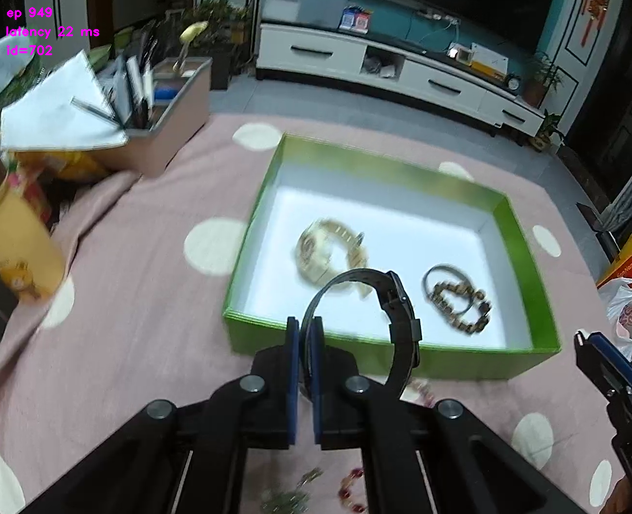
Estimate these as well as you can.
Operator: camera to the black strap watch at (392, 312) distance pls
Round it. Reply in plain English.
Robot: About 14 centimetres from the camera.
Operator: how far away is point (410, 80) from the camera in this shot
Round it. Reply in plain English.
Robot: Maybe 151 centimetres.
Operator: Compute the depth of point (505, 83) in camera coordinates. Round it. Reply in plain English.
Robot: Around 155 centimetres.
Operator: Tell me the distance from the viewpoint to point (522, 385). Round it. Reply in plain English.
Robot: It's roughly 24 centimetres from the lens.
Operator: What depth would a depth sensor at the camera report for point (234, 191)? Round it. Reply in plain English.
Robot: That's 33 centimetres.
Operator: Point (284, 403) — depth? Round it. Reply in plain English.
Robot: 8 centimetres or so.
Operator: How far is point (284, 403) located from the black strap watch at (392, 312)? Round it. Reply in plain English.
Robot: roughly 8 centimetres
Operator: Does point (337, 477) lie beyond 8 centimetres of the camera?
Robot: yes
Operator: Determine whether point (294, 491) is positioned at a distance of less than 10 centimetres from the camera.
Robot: no
